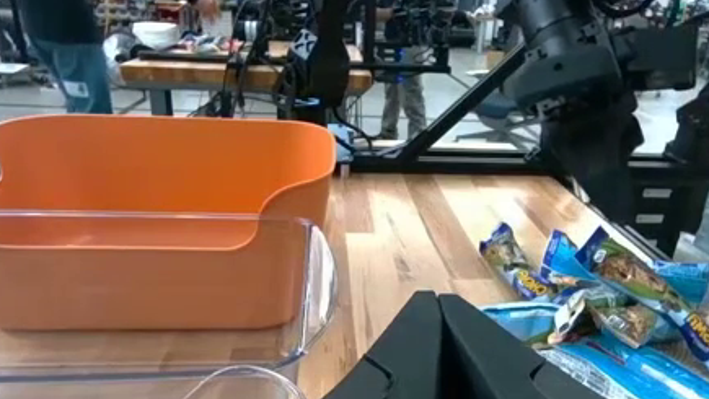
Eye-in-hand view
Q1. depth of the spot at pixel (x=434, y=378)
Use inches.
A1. ~2.6 in.

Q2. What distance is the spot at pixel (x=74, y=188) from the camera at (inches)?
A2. ~20.6 in.

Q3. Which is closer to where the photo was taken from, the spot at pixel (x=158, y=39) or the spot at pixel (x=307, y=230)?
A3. The spot at pixel (x=307, y=230).

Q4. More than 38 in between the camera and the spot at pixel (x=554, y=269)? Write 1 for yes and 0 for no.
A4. 0

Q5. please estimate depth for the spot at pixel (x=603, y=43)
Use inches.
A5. ~13.4 in.

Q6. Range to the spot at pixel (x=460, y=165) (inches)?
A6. ~29.8 in.

